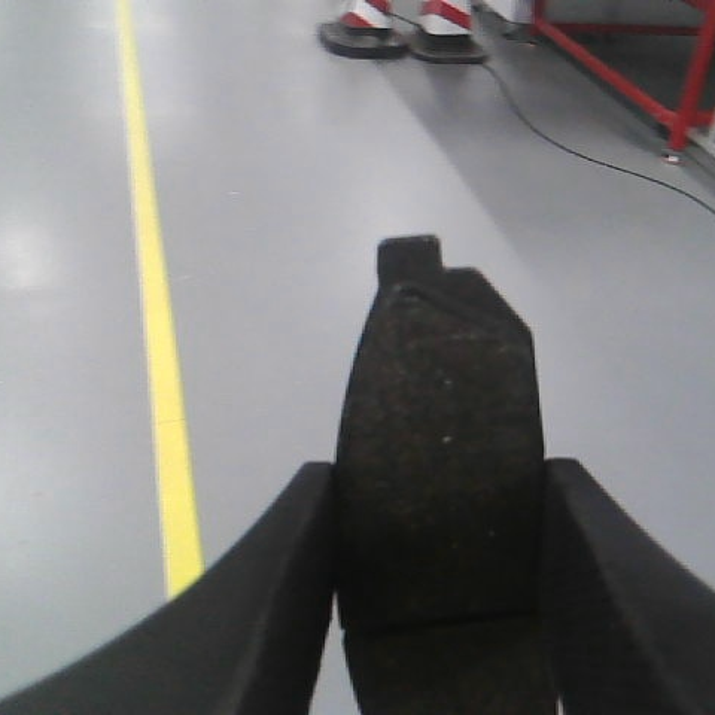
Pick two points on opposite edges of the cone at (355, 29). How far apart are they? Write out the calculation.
Physical span: about 33.4 cm
Edges: (319, 29), (391, 29)
Apparent span = 391 - 319 = 72 px
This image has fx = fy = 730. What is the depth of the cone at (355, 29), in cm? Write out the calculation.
Depth = focal length * physical span / apparent span = 730 * 33.4 / 72 = 338.6 cm
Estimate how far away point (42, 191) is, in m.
2.07
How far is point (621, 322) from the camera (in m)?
1.96
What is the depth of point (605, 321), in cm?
195.7
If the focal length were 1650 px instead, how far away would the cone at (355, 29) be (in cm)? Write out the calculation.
Depth = focal length * physical span / apparent span = 1650 * 33.4 / 72 = 765.4 cm
